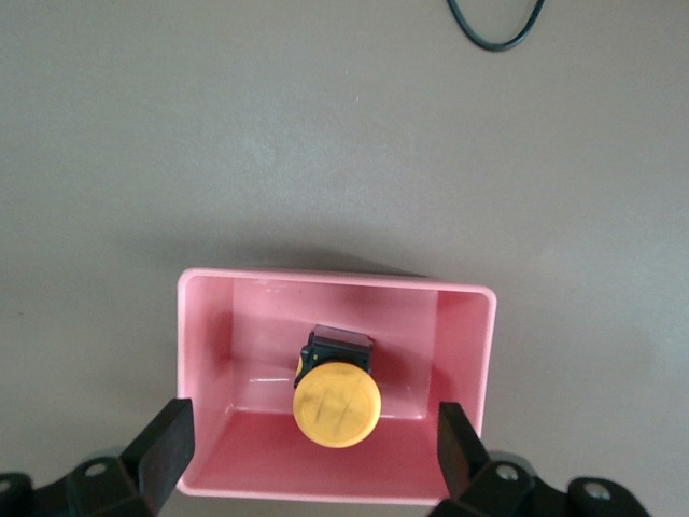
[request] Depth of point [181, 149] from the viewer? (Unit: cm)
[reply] about 24.4 cm
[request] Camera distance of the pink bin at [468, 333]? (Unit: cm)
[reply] about 21.4 cm
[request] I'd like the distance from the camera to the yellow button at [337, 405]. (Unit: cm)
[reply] about 18.1 cm
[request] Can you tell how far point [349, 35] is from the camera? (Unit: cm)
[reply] about 24.1 cm
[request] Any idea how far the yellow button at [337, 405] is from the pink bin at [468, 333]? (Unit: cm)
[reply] about 7.9 cm
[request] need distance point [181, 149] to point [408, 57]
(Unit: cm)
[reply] about 14.4 cm
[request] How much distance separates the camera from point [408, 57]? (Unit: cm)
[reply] about 24.4 cm
